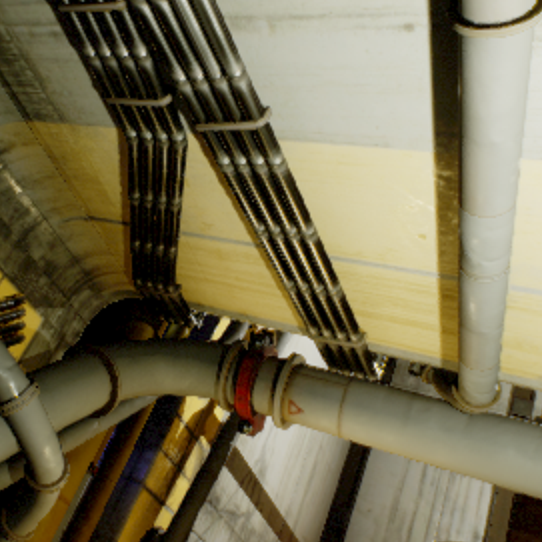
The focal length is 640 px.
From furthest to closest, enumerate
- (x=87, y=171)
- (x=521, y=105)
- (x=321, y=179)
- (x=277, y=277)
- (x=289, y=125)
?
(x=277, y=277) > (x=87, y=171) > (x=321, y=179) > (x=289, y=125) > (x=521, y=105)

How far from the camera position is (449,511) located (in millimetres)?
15928

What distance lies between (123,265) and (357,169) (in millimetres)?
2733

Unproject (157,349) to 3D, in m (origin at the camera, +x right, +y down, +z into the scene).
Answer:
(-1.04, 0.68, 5.61)

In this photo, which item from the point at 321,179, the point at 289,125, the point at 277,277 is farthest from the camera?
the point at 277,277

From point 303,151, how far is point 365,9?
0.97 m

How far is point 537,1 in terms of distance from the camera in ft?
7.54

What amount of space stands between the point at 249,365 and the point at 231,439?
3.32 metres

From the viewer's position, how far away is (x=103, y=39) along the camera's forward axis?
10.5 ft

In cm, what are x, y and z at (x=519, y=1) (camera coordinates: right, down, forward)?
(80, -90, 222)

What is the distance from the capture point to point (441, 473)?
54.0 ft

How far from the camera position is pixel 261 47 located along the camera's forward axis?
9.96 ft

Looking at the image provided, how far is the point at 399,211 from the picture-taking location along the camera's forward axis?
12.1ft

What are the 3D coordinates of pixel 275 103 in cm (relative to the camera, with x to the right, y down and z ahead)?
(0, -87, 331)

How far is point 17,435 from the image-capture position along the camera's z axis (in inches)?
164

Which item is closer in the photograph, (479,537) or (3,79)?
(3,79)

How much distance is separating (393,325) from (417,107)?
2054mm

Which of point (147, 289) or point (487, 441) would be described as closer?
point (487, 441)

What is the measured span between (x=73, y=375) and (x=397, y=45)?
3.42 meters

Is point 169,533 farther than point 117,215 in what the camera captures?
Yes

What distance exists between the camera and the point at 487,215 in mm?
3076

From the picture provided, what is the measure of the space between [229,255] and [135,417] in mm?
3310

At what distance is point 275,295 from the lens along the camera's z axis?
500 centimetres
